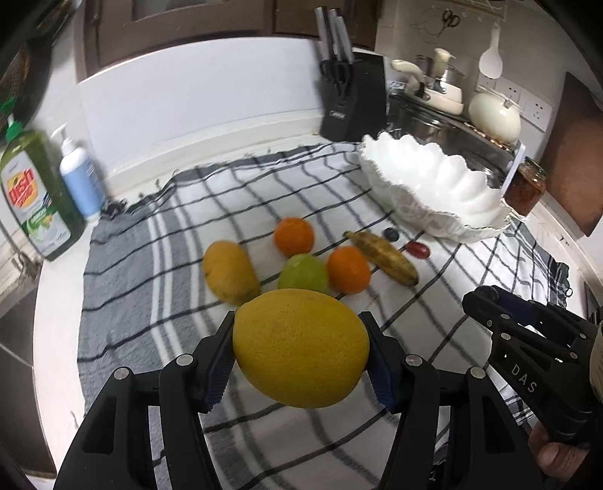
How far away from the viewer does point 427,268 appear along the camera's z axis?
0.847 ft

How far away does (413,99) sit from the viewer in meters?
0.459

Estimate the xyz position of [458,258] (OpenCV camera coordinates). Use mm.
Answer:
(227, 3, 273)

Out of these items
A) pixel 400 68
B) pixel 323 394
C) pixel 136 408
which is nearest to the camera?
pixel 136 408

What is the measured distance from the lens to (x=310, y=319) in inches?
3.26

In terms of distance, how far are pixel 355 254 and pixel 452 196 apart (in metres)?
0.311

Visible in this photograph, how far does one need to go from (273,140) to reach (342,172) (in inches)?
7.75

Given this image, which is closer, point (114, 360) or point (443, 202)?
point (114, 360)

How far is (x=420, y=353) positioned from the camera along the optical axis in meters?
0.189

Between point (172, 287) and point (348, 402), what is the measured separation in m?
0.208

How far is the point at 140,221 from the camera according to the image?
0.290 meters

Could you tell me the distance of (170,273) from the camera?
0.236m

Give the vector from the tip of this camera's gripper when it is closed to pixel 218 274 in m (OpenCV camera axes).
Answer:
(-0.073, -0.018, 0.072)

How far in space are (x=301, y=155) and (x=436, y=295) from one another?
1.122 feet

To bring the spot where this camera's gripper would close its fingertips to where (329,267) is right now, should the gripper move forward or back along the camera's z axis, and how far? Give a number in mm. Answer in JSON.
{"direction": "forward", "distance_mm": 84}

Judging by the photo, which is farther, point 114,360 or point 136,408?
point 114,360

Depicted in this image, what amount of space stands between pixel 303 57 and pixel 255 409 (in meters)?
0.601

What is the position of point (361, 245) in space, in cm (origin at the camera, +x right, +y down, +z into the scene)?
(7.2, -1.2, 25.8)

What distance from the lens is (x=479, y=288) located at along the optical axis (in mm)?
145

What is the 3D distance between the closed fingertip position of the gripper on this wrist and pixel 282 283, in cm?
7.0

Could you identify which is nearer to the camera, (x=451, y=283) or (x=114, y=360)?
(x=114, y=360)

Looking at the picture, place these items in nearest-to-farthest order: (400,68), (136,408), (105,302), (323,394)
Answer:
(136,408) < (323,394) < (105,302) < (400,68)

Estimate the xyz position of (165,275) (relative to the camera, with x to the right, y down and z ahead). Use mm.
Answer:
(-152, 22, 233)

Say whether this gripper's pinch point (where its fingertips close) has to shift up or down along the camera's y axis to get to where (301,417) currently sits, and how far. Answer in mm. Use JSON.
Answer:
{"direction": "down", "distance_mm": 93}

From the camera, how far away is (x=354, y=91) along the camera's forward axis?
0.380 metres

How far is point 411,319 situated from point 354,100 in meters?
0.434

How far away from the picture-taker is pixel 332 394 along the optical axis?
74 mm
